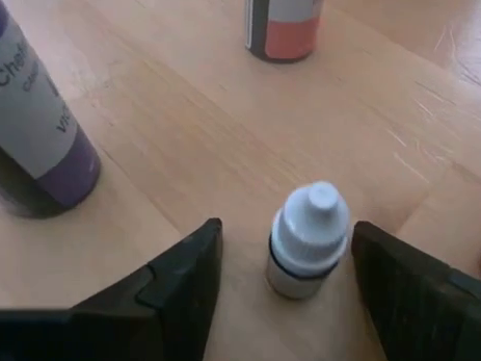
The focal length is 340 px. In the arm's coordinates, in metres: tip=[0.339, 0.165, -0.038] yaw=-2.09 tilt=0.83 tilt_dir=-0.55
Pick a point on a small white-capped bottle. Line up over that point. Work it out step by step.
Small white-capped bottle: pixel (310, 234)
Spot straight below the gripper: (294, 235)
Offset right in the picture: about -0.001 m
Offset up in the picture: about -0.010 m
Picture right, in the arm's axes = (cos(yaw), sin(yaw)) = (cos(-2.09), sin(-2.09)) = (-0.496, -0.868)
Picture up, in the arm's axes = (-sin(yaw), cos(yaw)) = (0.868, -0.496)
Move = offset right * picture right + offset up * picture up = -0.001 * (-0.496, -0.868) + (-0.010) * (0.868, -0.496) = (-0.008, 0.006) m
Target = tip + move = (0.339, 0.165) + (-0.008, 0.006) = (0.331, 0.171) m
Length of the move = sqrt((-0.008)^2 + 0.006^2) = 0.010 m
Lined up before moving (within 0.02 m)? 0.010 < 0.02, so yes
